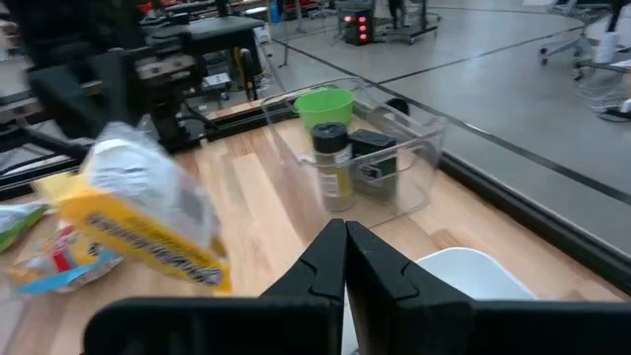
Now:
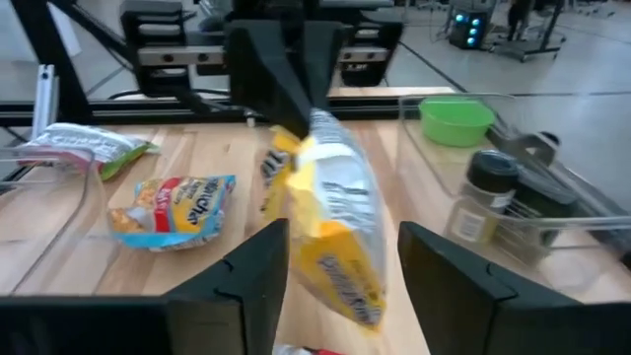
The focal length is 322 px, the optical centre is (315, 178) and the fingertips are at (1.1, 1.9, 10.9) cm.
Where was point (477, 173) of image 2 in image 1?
[317, 141]
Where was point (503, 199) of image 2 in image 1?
[342, 155]
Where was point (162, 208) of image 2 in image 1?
[59, 251]
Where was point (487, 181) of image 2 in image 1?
[326, 146]
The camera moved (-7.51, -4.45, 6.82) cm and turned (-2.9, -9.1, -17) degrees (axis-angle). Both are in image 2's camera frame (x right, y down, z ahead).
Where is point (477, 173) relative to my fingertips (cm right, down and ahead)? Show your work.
Match in image 1: (317, 141)
Lens distortion: small
With the camera's turn undone = (317, 141) rotated by (2.9, 9.1, 17) degrees = (382, 134)
Disparity in x = 382 - 477 = -95 px
Pixels from centre = 382 - 315 = 67 px
Depth = (focal length * move right - pixels from centre * move ahead) / disparity = (322 * (-7.51) - 67 * 6.82) / (-95) = (-2418.22 - 456.94) / (-95) = -2875.16 / (-95) = 30.3 cm
Right of the camera ~ 15.4 cm
Down from the camera ~ -0.5 cm
Offset = (right, down, depth) - fingertips = (15.4, -0.5, 30.3) - (1.1, 1.9, 10.9) = (14.3, -2.4, 19.4) cm
Would closing now pinch that exact spot? no
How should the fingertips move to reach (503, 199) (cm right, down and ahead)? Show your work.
Match in image 1: (342, 155)
Lens distortion: small
With the camera's turn undone = (342, 155) rotated by (2.9, 9.1, 17) degrees = (402, 155)
Disparity in x = 402 - 503 = -101 px
Pixels from centre = 402 - 315 = 87 px
Depth = (focal length * move right - pixels from centre * move ahead) / disparity = (322 * (-7.51) - 87 * 6.82) / (-101) = (-2418.22 - 593.34) / (-101) = -3011.56 / (-101) = 29.8 cm
Right of the camera = (x - centre x) * depth / focal length = (503 - 315) * 29.8 / 322 = 17.4 cm
Down from the camera = (y - centre y) * depth / focal length = (199 - 178) * 29.8 / 322 = 1.9 cm
Offset = (right, down, depth) - fingertips = (17.4, 1.9, 29.8) - (1.1, 1.9, 10.9) = (16.3, 0.0, 18.9) cm
Would closing now pinch that exact spot? no
